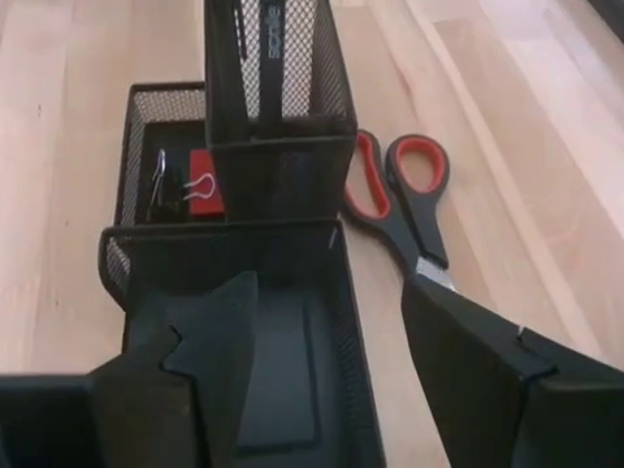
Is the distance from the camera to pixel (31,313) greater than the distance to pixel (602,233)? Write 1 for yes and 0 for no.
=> 0
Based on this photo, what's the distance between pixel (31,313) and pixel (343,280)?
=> Roughly 6.1 inches
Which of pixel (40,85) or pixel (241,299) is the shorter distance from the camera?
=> Pixel (241,299)
